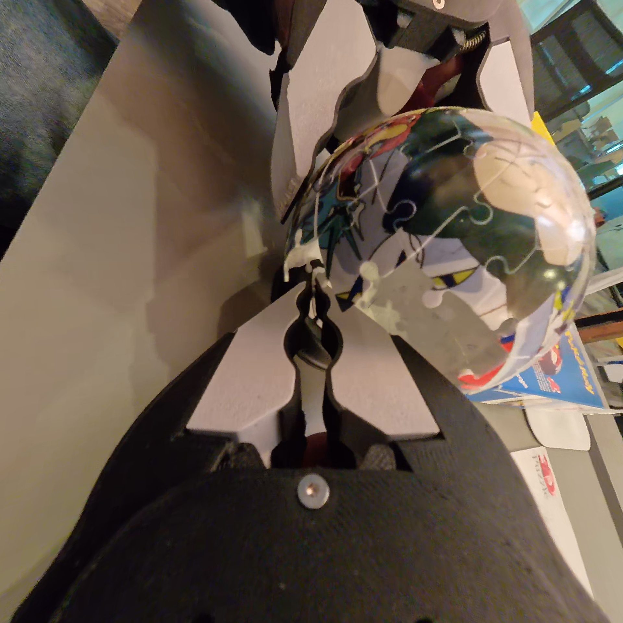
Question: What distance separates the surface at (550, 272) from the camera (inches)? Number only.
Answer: 2.8

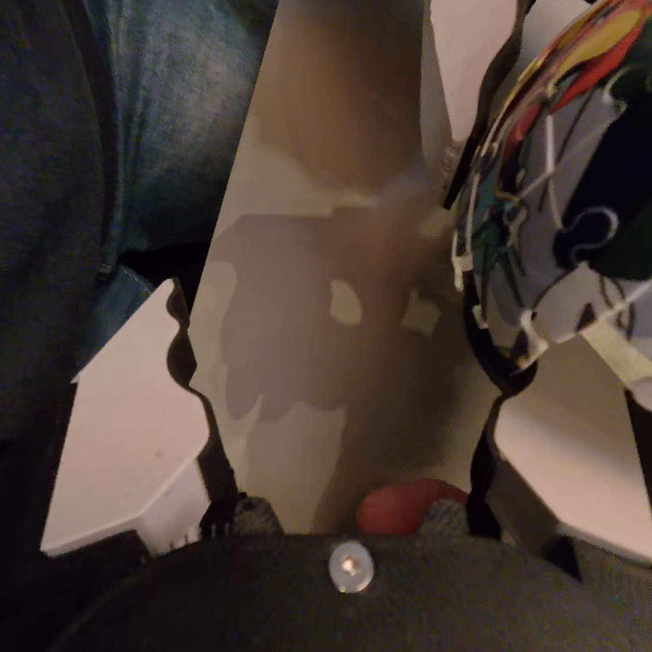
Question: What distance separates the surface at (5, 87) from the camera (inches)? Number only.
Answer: 5.8

